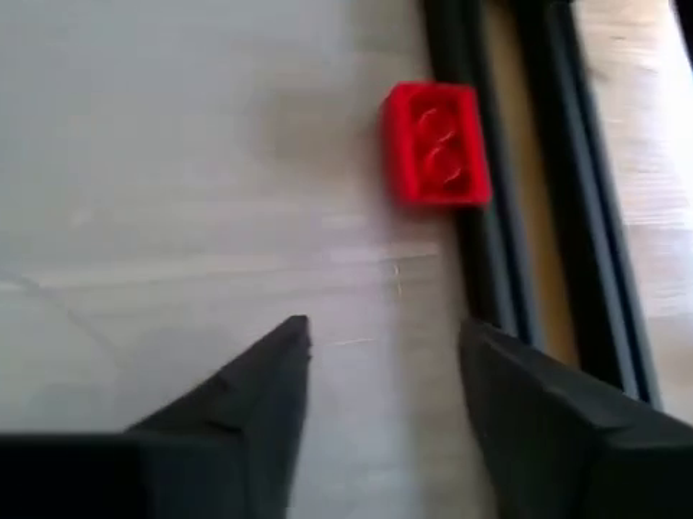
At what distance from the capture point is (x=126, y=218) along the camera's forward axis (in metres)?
0.16

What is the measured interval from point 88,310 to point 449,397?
0.443ft

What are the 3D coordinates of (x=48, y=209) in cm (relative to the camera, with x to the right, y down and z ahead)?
(-9.8, -1.6, 15.3)

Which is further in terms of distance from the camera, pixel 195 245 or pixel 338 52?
pixel 338 52

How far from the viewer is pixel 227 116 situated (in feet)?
0.59

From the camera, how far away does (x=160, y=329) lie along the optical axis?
15.7cm

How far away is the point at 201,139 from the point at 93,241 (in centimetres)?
5.3

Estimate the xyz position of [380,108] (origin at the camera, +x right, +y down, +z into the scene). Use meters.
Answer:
(0.015, -0.065, 0.203)

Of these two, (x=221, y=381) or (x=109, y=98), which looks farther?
(x=109, y=98)

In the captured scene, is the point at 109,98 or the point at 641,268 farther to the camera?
the point at 641,268

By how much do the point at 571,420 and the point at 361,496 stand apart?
11.8 centimetres

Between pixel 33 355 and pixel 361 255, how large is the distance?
11.5 centimetres

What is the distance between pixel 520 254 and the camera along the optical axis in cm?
19.7

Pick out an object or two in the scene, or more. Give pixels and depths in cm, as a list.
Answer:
- black frame rail [482, 216]: 19.6 cm

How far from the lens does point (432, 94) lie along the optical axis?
0.18 meters

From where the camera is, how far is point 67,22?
0.549ft

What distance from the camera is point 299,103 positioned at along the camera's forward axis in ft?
0.63

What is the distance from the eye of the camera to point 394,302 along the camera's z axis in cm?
18.8
